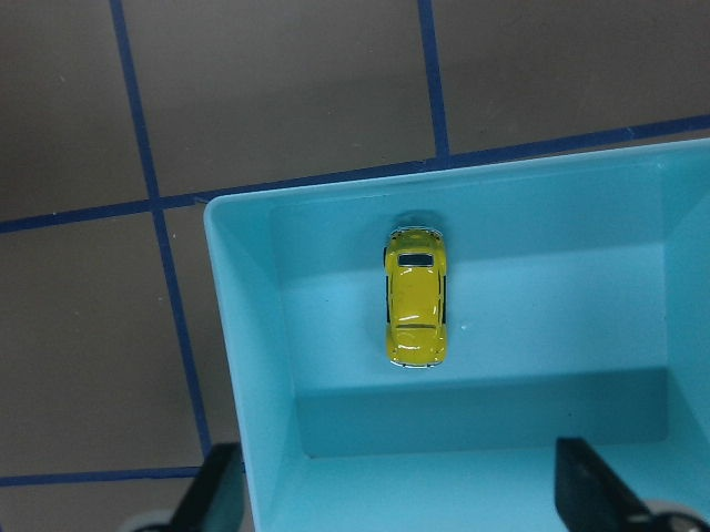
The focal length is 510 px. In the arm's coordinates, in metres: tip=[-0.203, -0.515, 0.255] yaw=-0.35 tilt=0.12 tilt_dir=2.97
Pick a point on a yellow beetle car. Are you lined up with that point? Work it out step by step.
Yellow beetle car: pixel (416, 297)
Going straight down, the gripper lands at: (410, 310)
Gap right in the image ≈ 0.005 m
Gap up in the image ≈ 0.009 m
Image right, in the arm's axes = (cos(yaw), sin(yaw)) = (cos(-0.35), sin(-0.35)) = (0.939, -0.343)
Image up, in the arm's axes = (-sin(yaw), cos(yaw)) = (0.343, 0.939)
Move = gap right × image right + gap up × image up = 0.005 × (0.939, -0.343) + 0.009 × (0.343, 0.939) = (0.008, 0.007) m
Goal = tip + move = (-0.203, -0.515) + (0.008, 0.007) = (-0.195, -0.508) m
Length of the move = √(0.008² + 0.007²) = 0.011 m
Lined up (within 0.02 m)? 0.011 < 0.02, so yes
